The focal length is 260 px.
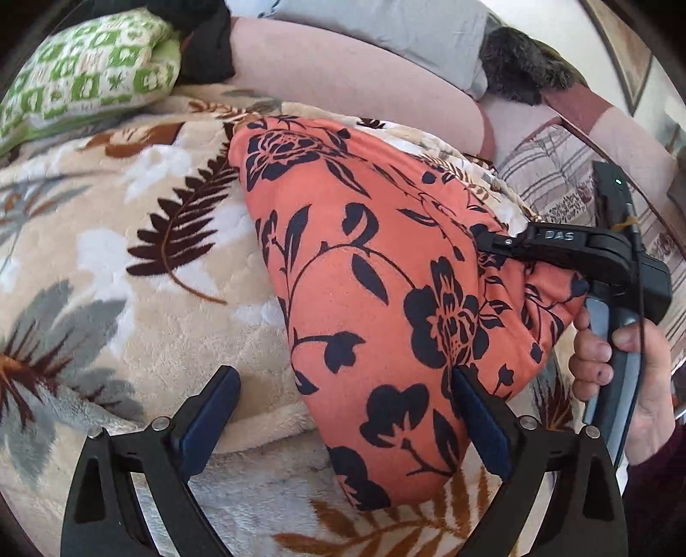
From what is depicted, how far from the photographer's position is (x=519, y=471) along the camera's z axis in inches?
1.72

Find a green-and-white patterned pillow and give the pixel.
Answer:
[86,72]

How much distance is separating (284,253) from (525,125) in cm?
87.7

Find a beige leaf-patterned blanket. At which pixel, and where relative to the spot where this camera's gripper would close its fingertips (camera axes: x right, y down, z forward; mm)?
(128,266), offset (-131, -52, -8)

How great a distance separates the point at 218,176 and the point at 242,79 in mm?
269

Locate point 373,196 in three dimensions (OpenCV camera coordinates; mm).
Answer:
(14, -45, 114)

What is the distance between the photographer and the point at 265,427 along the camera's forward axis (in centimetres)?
9.7

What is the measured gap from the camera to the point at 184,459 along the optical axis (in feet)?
0.183

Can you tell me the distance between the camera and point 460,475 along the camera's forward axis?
4.46 inches

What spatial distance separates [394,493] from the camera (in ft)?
0.232

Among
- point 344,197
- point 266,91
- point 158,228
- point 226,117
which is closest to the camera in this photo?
point 344,197

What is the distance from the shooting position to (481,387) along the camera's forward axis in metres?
0.088

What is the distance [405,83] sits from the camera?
0.405 meters

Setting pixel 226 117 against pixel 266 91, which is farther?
pixel 266 91

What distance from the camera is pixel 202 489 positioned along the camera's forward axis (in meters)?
0.075

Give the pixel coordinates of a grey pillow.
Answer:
[386,25]

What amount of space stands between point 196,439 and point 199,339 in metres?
0.064

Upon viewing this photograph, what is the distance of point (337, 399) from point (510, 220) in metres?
0.480

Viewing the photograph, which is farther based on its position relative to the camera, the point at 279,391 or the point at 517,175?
the point at 517,175

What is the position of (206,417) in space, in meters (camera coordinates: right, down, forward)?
(-0.047, 0.043, 0.076)

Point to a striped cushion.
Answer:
[553,171]

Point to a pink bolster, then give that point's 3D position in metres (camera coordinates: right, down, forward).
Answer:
[352,81], at (0.019, -0.393, 0.367)
